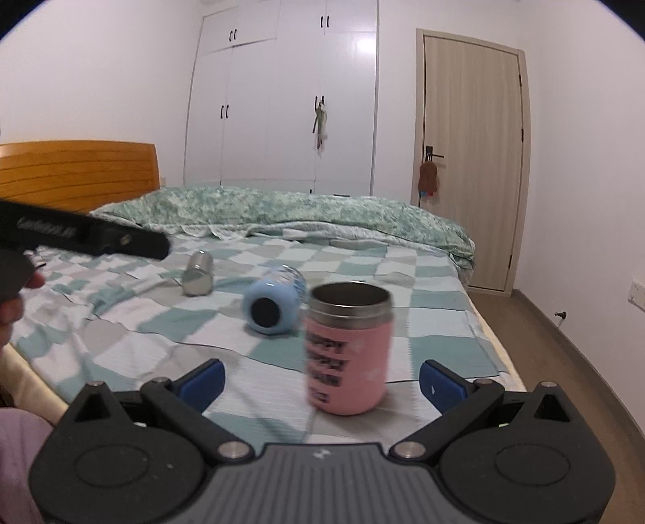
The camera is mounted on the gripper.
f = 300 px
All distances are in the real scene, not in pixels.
Query: Work out how far point (448, 115) is from point (499, 102). A rough figure will do.
Result: 46 centimeters
Query: How far does point (403, 106) lie from the point of view of this shot? A rough figure will do.
Result: 187 centimeters
Query: Which one is more in the foreground, point (423, 348) or point (511, 133)?
Result: point (423, 348)
Query: Tell me which of point (457, 387) and point (499, 102) sits nearer to the lens.
Result: point (457, 387)
Query: What's the z-distance of point (448, 115) from the camera? A rough figure will do.
Result: 181 centimeters
Query: distance camera point (265, 173)
A rough figure will do.
Result: 228 centimeters
